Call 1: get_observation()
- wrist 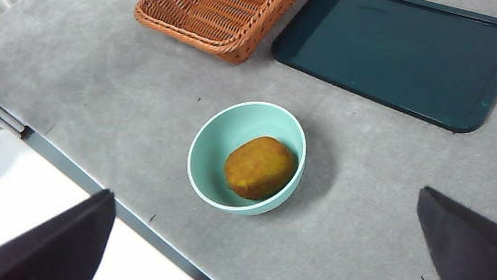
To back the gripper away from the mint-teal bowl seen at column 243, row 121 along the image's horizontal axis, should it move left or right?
Right
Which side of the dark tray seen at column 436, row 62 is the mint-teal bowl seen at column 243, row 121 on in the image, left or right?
Left
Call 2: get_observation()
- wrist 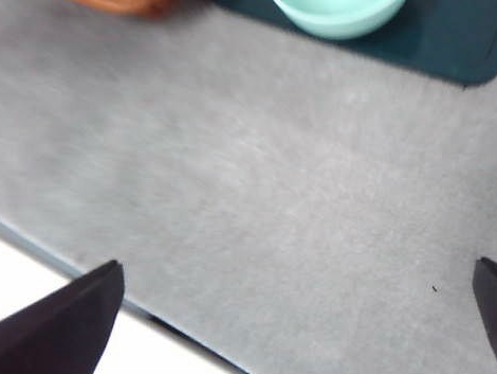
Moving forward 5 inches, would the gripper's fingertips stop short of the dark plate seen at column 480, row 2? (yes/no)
Yes
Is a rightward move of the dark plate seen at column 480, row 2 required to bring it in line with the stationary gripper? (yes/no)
No
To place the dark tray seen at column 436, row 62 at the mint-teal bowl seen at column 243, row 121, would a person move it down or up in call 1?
Down
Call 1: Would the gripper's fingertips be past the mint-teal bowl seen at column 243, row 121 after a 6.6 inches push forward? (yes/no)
No
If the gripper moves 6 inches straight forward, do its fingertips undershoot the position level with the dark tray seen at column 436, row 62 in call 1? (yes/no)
Yes
